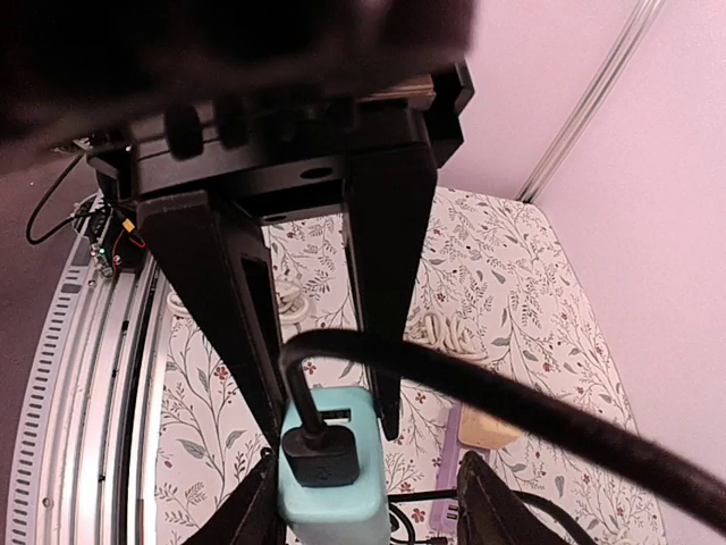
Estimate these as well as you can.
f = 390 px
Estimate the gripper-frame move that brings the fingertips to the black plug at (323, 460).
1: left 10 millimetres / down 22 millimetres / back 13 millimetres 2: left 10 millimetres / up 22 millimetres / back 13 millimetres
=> 2
